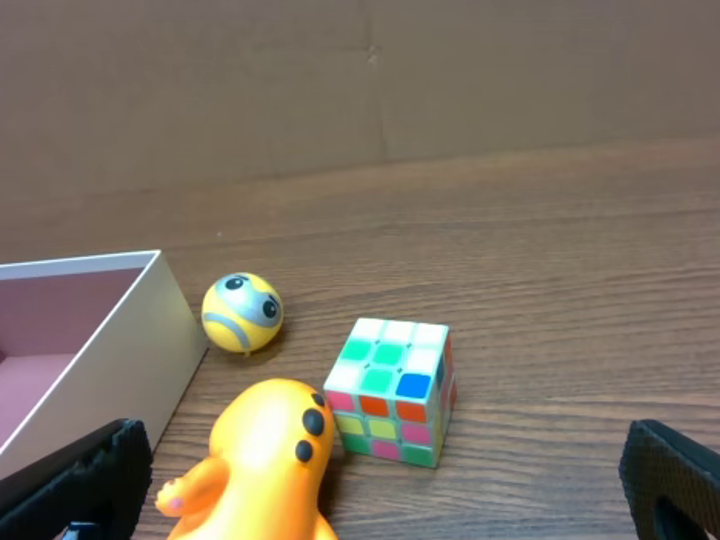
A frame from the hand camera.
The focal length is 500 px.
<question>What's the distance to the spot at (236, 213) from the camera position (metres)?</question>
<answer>The camera is 0.586 metres from the spot at (236, 213).</answer>
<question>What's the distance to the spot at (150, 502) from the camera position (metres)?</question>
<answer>The camera is 0.290 metres from the spot at (150, 502).</answer>
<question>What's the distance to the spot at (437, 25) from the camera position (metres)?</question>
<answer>The camera is 0.514 metres from the spot at (437, 25).</answer>
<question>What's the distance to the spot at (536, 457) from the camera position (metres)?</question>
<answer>The camera is 0.263 metres from the spot at (536, 457).</answer>
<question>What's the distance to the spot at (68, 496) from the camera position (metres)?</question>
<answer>The camera is 0.075 metres from the spot at (68, 496).</answer>
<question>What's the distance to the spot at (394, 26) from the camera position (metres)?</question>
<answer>The camera is 0.523 metres from the spot at (394, 26).</answer>
